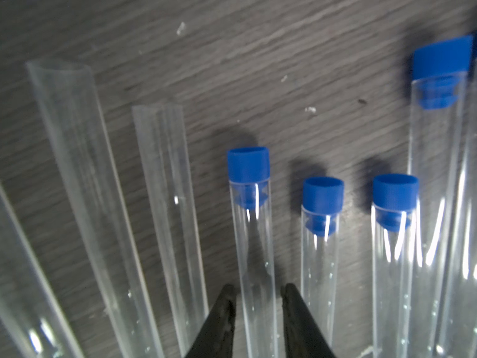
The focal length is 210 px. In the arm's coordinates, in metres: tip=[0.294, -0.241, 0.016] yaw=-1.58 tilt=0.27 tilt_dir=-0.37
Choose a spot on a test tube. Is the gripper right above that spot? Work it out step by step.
Test tube: at (40, 327)
Where the gripper would land: (252, 298)
Offset right in the picture ≈ -0.096 m
Offset up in the picture ≈ -0.010 m
Picture right, in the arm's axes = (cos(yaw), sin(yaw)) = (cos(-1.58), sin(-1.58)) = (-0.009, -1.000)
Picture up, in the arm's axes = (-sin(yaw), cos(yaw)) = (1.000, -0.009)
Move = offset right × picture right + offset up × picture up = -0.096 × (-0.009, -1.000) + (-0.010) × (1.000, -0.009) = (-0.009, 0.096) m
New position = tip + move = (0.294, -0.241) + (-0.009, 0.096) = (0.285, -0.145) m
Distance to move = √((-0.009)² + 0.096²) = 0.096 m
Lined up (within 0.02 m)? 0.096 ≥ 0.02, so no
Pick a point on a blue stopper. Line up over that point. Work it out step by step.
Blue stopper: at (443, 58)
Where the gripper would land: (252, 298)
Offset right in the picture ≈ 0.065 m
Offset up in the picture ≈ 0.093 m
Picture right, in the arm's axes = (cos(yaw), sin(yaw)) = (cos(-1.58), sin(-1.58)) = (-0.009, -1.000)
Picture up, in the arm's axes = (-sin(yaw), cos(yaw)) = (1.000, -0.009)
Move = offset right × picture right + offset up × picture up = 0.065 × (-0.009, -1.000) + 0.093 × (1.000, -0.009) = (0.092, -0.066) m
New position = tip + move = (0.294, -0.241) + (0.092, -0.066) = (0.386, -0.307) m
Distance to move = √(0.092² + (-0.066)²) = 0.113 m
Lined up to begin with (within 0.02 m)? 0.113 ≥ 0.02, so no
